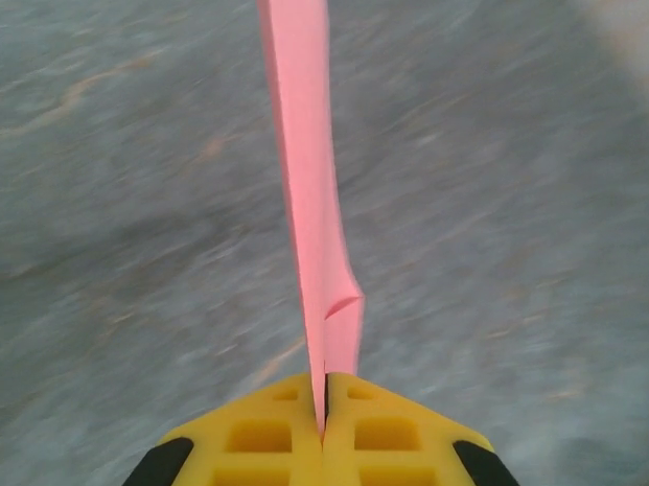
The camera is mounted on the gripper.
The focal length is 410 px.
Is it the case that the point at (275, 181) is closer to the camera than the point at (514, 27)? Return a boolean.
True

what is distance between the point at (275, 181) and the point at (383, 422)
Approx. 0.289 meters

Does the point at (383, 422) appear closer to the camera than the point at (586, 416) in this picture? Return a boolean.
True

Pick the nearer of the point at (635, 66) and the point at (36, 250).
The point at (36, 250)

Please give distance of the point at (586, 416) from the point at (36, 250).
Approx. 0.443 meters

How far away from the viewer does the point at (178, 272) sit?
Approx. 0.292 meters

